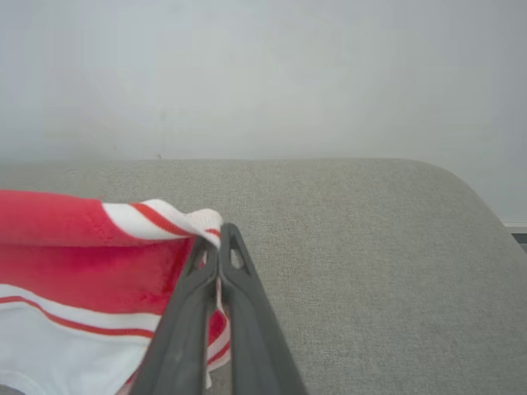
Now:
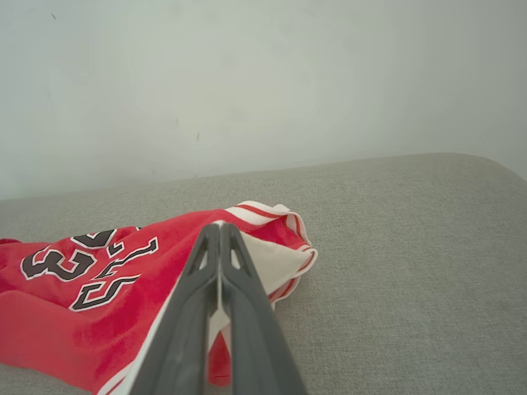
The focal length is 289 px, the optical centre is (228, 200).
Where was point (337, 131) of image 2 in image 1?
[307, 125]
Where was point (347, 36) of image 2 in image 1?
[326, 25]
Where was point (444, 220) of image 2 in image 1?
[394, 233]
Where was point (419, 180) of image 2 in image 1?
[376, 187]
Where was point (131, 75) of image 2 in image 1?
[91, 39]
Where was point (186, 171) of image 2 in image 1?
[148, 149]
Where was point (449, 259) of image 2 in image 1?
[391, 275]
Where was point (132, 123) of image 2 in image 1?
[91, 93]
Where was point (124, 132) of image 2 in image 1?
[81, 101]
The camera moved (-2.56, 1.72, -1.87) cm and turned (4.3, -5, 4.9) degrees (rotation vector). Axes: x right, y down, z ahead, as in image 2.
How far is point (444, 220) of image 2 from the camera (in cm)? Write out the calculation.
In image 1: (394, 233)
Lens distortion: small
Corrected for the turn = (394, 233) rotated by (-4.3, 5, -4.9) degrees = (435, 241)
Disparity in y = 241 - 220 = 21 px
Pixels from centre = 241 - 200 = 41 px
Depth = (focal length · move down - pixels from centre · move ahead) / disparity = (289 · 1.72 - 41 · (-1.87)) / 21 = (497.08 - (-76.67)) / 21 = 573.75 / 21 = 27.3 cm
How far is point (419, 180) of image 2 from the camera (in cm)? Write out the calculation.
In image 1: (376, 187)
Lens distortion: small
Corrected for the turn = (376, 187) rotated by (-4.3, 5, -4.9) degrees = (408, 194)
Disparity in y = 194 - 180 = 14 px
Pixels from centre = 194 - 200 = -6 px
Depth = (focal length · move down - pixels from centre · move ahead) / disparity = (289 · 1.72 - (-6) · (-1.87)) / 14 = (497.08 - 11.22) / 14 = 485.86 / 14 = 34.7 cm
